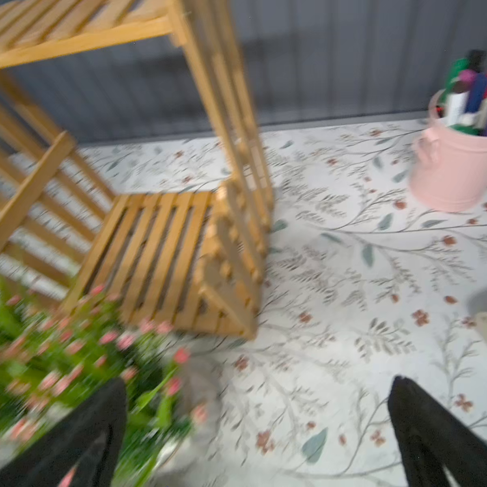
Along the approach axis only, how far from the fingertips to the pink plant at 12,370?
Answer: About 8.4 centimeters
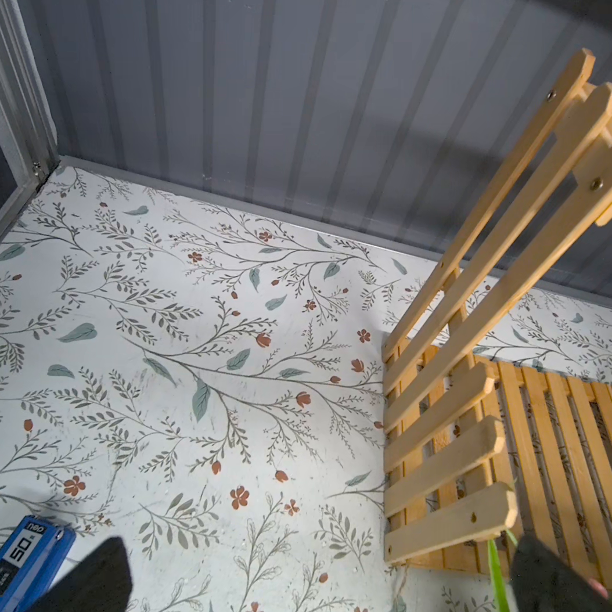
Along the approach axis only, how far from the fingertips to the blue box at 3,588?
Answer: About 8.1 centimeters
